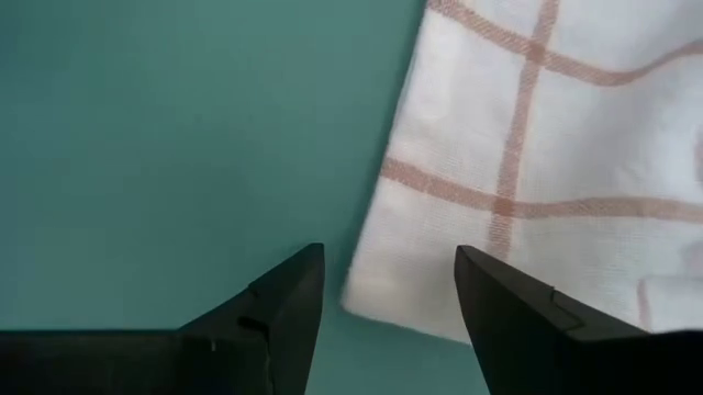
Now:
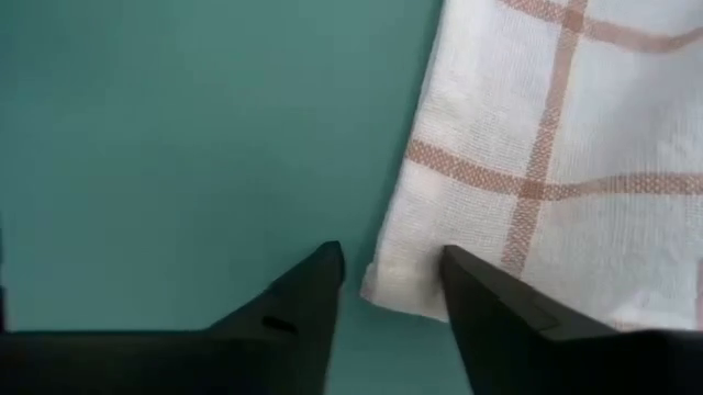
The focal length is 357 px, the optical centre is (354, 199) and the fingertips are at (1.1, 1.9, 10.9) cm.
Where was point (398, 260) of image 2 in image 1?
[375, 270]
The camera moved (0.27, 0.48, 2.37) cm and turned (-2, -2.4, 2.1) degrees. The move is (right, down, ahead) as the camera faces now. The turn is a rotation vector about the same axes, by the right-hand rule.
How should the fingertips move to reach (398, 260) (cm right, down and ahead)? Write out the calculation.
In image 1: (375, 270)
Lens distortion: small
With the camera's turn undone = (375, 270) rotated by (2, 2.4, -2.1) degrees = (392, 256)
Disparity in x = 392 - 398 = -6 px, too small to triangulate
Depth ~ 11.1 cm
Right of the camera = (x - centre x) * depth / focal length = (398 - 354) * 11.1 / 357 = 1.4 cm
Down from the camera = (y - centre y) * depth / focal length = (260 - 199) * 11.1 / 357 = 1.9 cm
Offset = (right, down, depth) - fingertips = (1.4, 1.9, 11.1) - (1.1, 1.9, 10.9) = (0.3, 0.0, 0.2) cm
Between the fingers? yes
